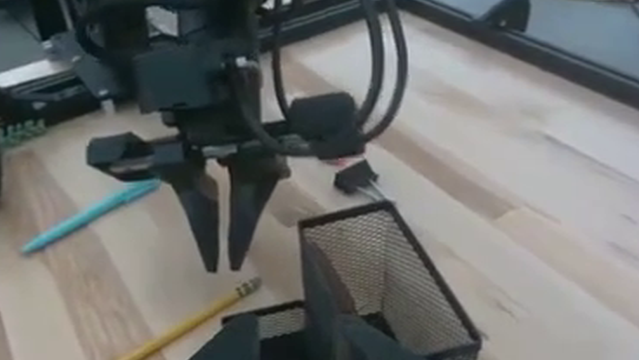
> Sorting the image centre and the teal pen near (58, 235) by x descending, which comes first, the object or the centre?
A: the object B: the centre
B: the centre
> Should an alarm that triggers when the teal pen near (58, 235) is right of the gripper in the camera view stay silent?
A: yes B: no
A: yes
